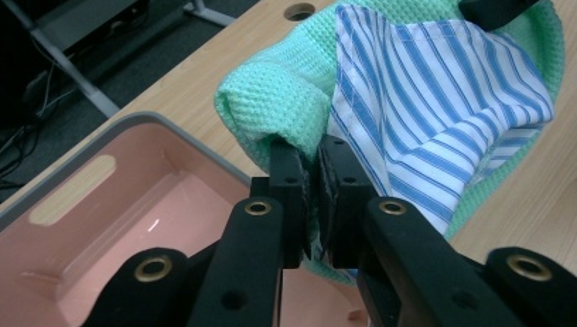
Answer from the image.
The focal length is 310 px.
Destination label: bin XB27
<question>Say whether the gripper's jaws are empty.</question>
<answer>No, they aren't</answer>
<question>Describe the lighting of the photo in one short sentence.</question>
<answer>The lighting is fairly dim and soft.</answer>
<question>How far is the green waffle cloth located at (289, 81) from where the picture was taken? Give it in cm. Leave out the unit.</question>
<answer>10.3</answer>
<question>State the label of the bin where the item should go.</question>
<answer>XB27</answer>
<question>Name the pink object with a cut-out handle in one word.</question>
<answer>Bin</answer>
